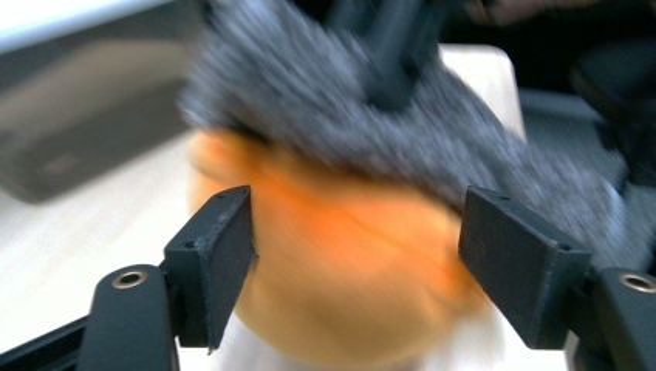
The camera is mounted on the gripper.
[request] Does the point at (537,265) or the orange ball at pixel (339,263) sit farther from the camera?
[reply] orange ball at pixel (339,263)
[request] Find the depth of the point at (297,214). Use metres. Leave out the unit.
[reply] 0.113
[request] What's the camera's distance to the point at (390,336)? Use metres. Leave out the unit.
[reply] 0.110
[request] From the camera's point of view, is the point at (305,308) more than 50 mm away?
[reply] yes
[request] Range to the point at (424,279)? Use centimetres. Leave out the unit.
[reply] 11.1
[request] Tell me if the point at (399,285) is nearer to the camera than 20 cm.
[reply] yes
